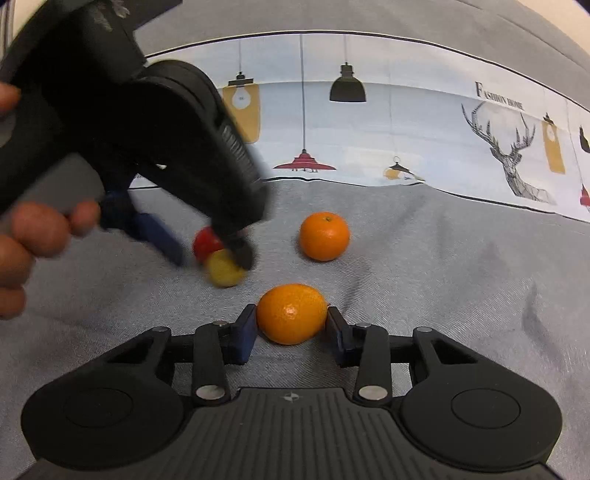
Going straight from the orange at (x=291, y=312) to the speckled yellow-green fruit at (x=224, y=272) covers 7 cm.
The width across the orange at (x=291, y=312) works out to 3 cm.
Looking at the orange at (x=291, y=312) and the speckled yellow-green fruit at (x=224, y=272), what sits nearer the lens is the orange.
